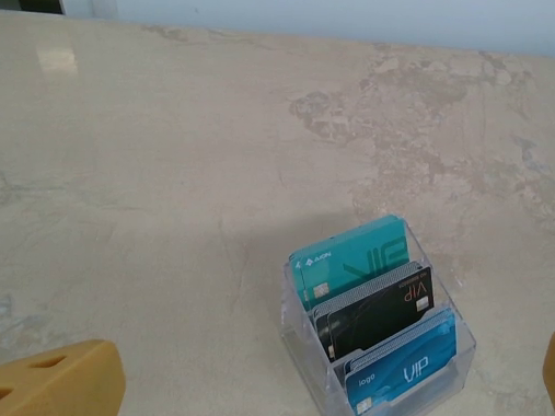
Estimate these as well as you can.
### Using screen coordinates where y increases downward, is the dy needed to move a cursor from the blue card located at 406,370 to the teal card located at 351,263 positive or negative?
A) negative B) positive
A) negative

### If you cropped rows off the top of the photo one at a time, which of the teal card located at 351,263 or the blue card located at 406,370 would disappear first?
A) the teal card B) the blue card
A) the teal card

